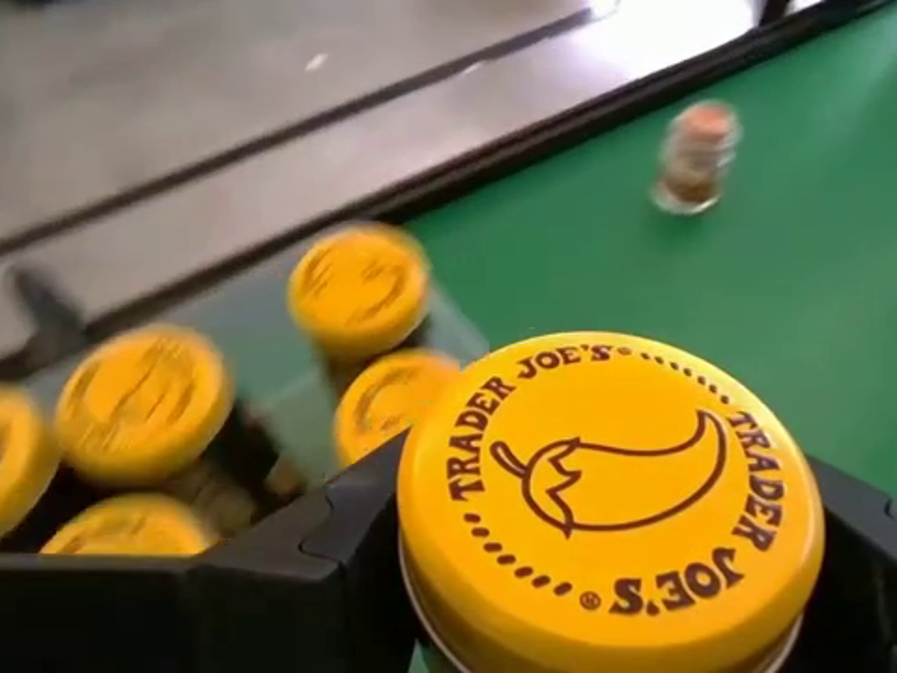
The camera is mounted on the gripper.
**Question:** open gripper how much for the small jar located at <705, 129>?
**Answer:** 4.2 cm

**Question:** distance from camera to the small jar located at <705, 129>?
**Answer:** 35.7 cm

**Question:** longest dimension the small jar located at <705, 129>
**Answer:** 7.1 cm

